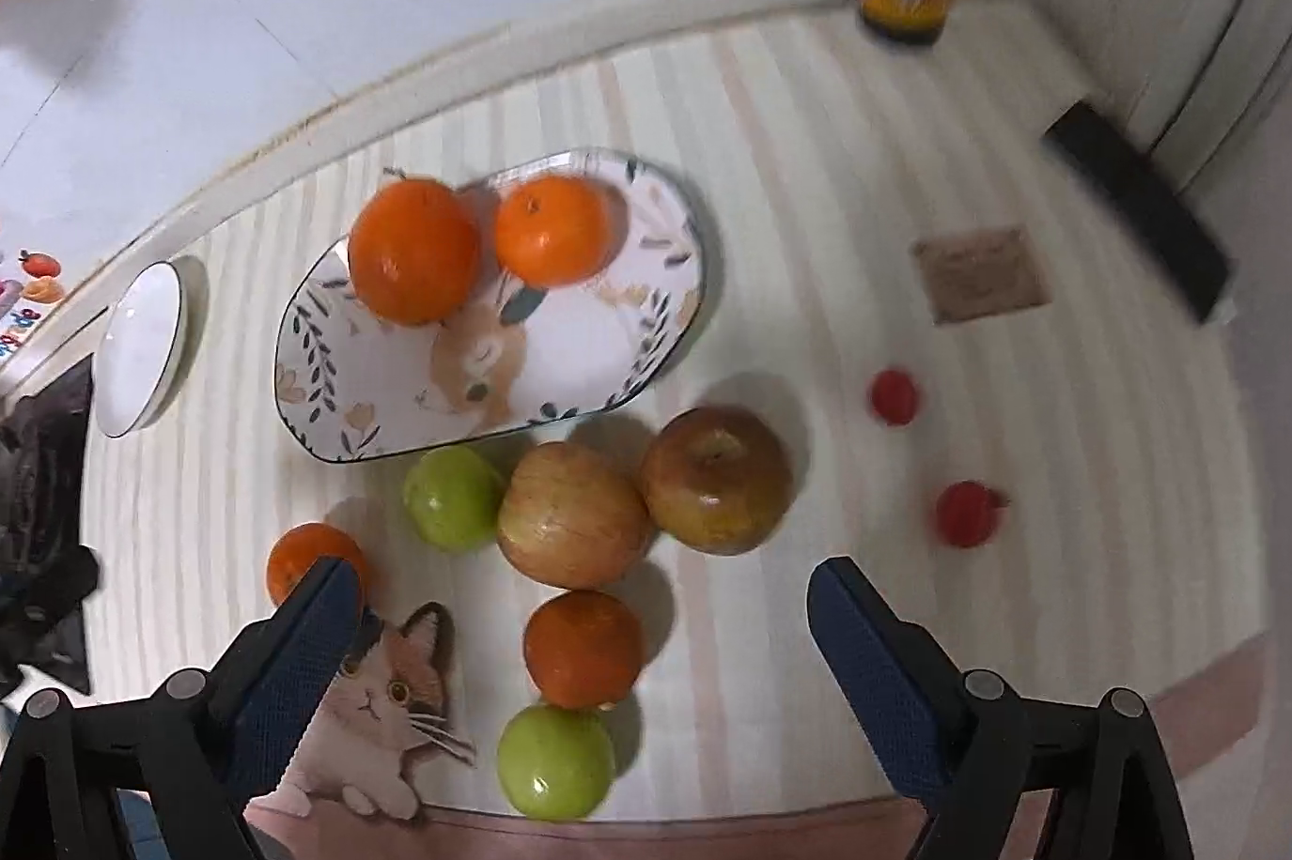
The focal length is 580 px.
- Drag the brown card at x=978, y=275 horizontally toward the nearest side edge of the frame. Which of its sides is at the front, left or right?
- Right
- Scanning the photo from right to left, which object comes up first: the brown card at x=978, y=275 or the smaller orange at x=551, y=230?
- The brown card
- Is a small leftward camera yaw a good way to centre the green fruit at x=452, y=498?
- Yes
